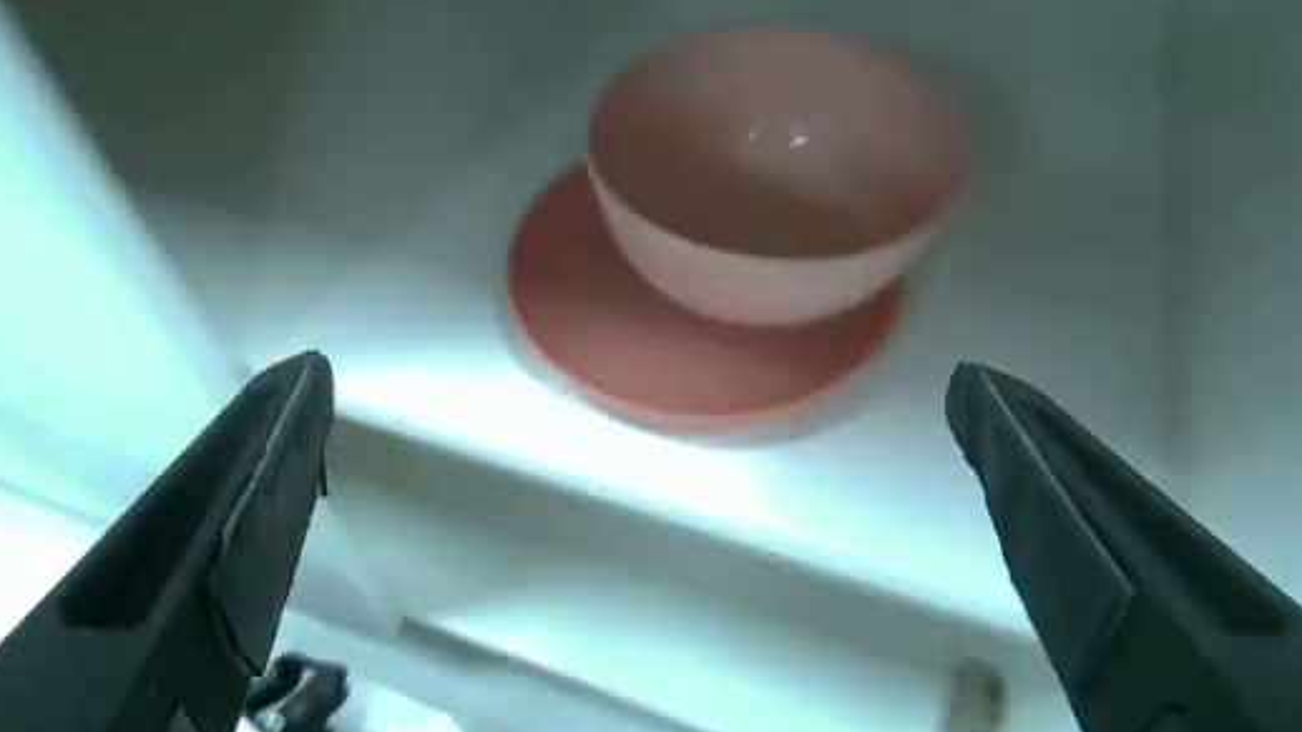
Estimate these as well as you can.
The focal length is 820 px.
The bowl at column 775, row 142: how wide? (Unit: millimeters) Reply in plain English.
The bowl at column 775, row 142 is approximately 142 mm in width.

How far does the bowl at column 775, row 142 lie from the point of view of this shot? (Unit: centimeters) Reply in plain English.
Relative to the camera, the bowl at column 775, row 142 sits at a depth of 34.7 cm.

